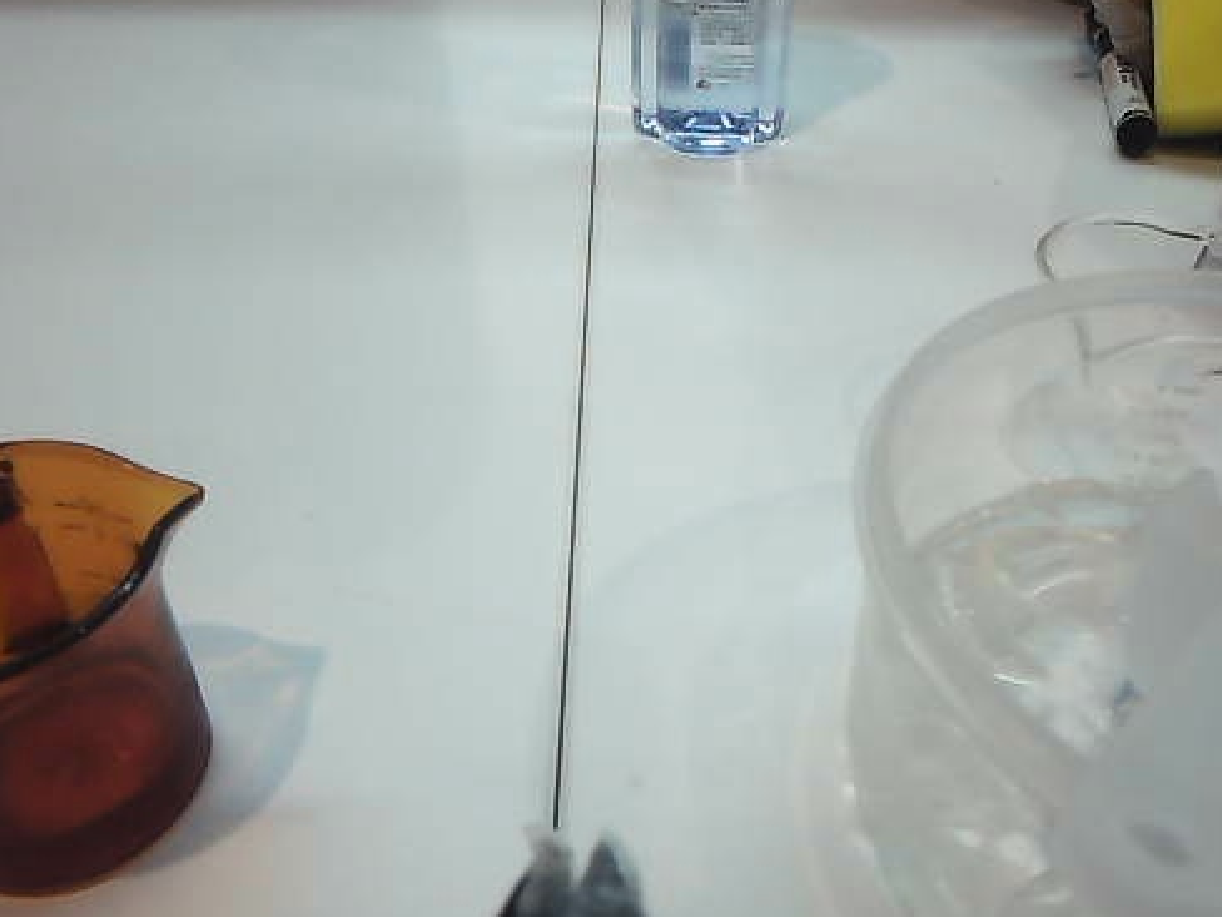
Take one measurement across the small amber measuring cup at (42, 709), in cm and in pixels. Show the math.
Real size ≈ 8.1 cm
Opposite edges: (42, 442), (42, 895)
Size in the image = 895 − 442 = 453 px
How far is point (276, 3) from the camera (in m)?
0.558
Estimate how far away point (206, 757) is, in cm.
22.6
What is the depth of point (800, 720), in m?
0.240
